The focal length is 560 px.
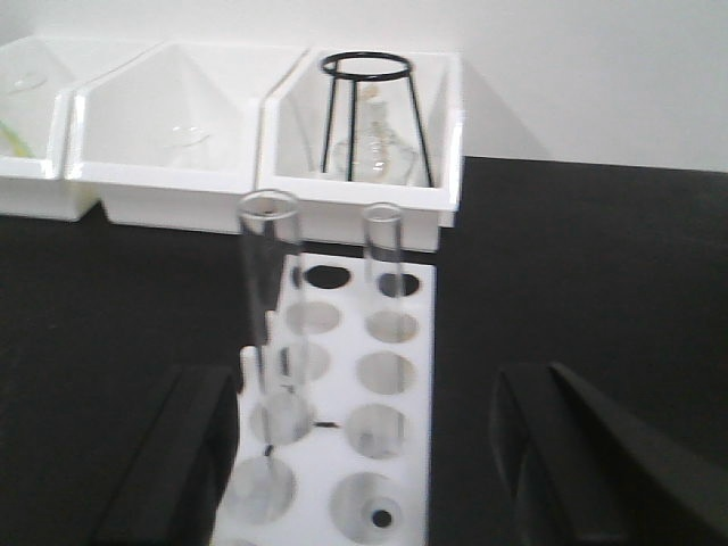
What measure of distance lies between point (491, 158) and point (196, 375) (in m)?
0.579

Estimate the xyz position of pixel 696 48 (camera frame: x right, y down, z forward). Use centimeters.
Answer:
(32.7, -20.2, 55.6)

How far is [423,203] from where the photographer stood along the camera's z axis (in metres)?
0.424

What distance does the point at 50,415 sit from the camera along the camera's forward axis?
32.2 centimetres

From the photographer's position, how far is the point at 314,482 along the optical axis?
179mm

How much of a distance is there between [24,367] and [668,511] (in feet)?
1.250

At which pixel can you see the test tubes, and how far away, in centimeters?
(270, 296), 17.1 centimeters

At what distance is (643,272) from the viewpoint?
0.452 meters

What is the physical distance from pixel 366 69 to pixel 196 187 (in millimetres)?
195

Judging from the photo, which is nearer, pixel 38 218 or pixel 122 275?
pixel 122 275

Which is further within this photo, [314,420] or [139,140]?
[139,140]

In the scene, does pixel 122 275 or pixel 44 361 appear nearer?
pixel 44 361

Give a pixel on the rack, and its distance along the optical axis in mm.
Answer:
[350,342], 236 mm

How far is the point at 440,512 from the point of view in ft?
0.906

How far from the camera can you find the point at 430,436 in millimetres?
314

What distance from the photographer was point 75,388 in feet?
1.116

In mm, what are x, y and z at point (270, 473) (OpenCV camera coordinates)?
(-30, 70, 182)

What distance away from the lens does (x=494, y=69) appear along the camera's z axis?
593 mm

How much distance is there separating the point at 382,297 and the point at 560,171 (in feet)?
1.413
